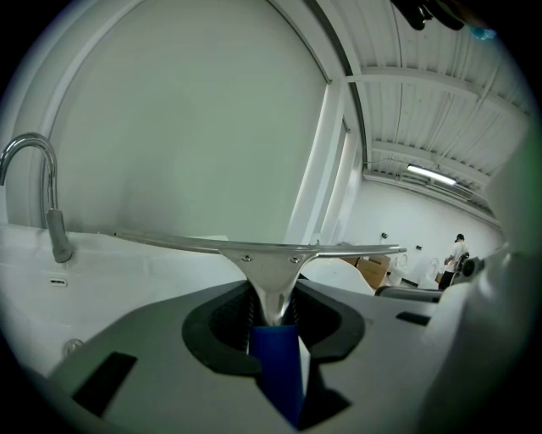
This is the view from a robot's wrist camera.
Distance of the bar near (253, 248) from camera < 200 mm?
yes

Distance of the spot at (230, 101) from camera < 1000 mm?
yes

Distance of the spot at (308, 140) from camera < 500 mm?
no

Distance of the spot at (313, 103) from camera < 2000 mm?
yes

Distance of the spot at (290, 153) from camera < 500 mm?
no

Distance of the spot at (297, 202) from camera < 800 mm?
no

